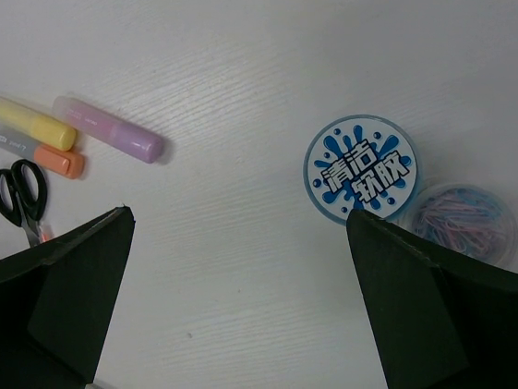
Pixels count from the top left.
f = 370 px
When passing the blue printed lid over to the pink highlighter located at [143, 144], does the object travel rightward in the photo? no
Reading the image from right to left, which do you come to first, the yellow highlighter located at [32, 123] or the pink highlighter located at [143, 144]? the pink highlighter
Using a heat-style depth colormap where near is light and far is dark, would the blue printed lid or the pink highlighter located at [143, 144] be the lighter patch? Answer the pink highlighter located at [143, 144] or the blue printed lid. the blue printed lid
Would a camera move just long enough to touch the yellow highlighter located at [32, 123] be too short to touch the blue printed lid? no
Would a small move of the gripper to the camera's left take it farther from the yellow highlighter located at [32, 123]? no
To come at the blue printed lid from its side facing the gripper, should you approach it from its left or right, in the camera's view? left
